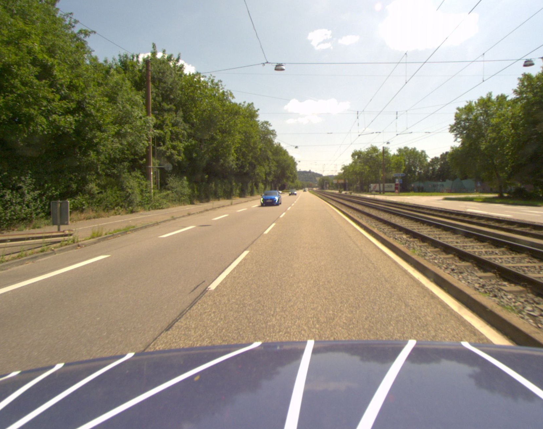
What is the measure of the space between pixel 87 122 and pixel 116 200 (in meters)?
5.93

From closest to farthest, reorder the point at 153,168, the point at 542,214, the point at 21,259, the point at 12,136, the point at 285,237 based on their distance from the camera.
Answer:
the point at 21,259 < the point at 285,237 < the point at 12,136 < the point at 542,214 < the point at 153,168

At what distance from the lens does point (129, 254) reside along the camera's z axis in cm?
911

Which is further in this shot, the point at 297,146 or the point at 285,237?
the point at 297,146

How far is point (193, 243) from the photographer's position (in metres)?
10.3

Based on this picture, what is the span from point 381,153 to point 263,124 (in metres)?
33.4

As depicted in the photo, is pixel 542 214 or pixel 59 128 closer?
pixel 59 128

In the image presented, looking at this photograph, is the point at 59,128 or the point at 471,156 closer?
the point at 59,128

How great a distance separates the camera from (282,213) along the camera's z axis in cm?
1983

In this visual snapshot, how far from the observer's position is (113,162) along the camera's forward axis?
2392 cm

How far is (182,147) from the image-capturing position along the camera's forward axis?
29575 mm

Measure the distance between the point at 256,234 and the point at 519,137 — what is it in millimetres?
34197

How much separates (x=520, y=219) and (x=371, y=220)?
725cm

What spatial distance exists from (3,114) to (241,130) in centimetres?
2944

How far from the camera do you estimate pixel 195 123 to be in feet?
116

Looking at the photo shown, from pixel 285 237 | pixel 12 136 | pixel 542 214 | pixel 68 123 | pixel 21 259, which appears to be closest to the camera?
pixel 21 259

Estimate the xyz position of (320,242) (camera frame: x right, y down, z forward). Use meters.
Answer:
(1.57, 0.84, 9.13)

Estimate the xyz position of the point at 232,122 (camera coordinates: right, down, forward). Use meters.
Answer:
(-4.59, -11.39, 37.29)

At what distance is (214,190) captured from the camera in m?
40.4

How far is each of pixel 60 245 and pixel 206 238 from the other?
4.19 m

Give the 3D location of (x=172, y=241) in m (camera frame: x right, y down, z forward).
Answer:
(-3.25, 0.89, 10.86)

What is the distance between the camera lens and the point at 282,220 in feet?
51.2

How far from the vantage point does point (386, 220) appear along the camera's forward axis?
13.8 meters
